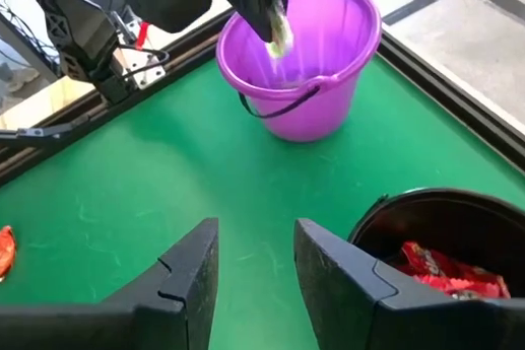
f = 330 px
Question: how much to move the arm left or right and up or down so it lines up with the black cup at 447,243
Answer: That's 18.1 cm right and 10.2 cm down.

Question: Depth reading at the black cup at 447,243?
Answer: The black cup at 447,243 sits about 29.7 cm away.

